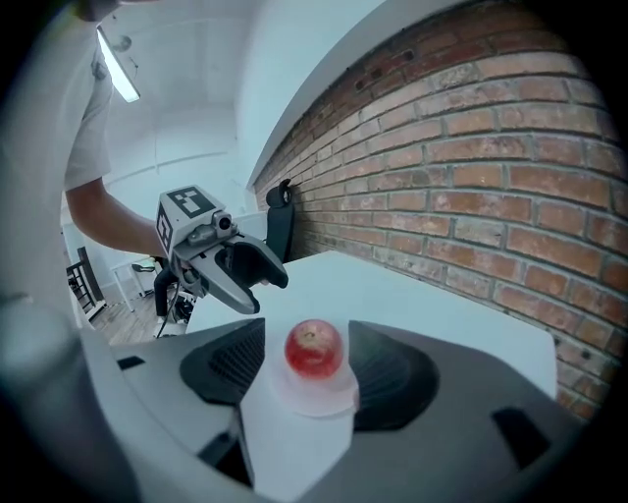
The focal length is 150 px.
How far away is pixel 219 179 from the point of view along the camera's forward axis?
2.10 meters

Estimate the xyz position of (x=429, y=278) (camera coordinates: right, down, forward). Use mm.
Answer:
(324, 74, 332)

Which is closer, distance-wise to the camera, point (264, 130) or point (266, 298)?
point (266, 298)

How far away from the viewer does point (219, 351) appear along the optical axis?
49mm

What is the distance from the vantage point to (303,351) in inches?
6.09

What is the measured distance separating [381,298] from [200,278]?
0.36 m

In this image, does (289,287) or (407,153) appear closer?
(407,153)

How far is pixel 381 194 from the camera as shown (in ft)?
1.35

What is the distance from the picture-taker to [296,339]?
16.8 centimetres

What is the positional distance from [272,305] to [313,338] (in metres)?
0.24

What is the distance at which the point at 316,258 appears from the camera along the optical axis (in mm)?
650

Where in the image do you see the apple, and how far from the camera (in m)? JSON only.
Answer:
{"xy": [314, 347], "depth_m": 0.157}

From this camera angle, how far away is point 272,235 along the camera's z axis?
3.503 ft

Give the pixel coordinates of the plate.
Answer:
[320, 395]

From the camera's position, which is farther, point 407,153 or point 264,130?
point 264,130

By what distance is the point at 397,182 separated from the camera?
353mm

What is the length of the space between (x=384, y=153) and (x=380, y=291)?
1.277ft

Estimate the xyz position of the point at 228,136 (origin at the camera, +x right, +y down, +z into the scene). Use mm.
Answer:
(-1374, -1958, 1970)

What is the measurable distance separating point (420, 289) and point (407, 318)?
120 mm
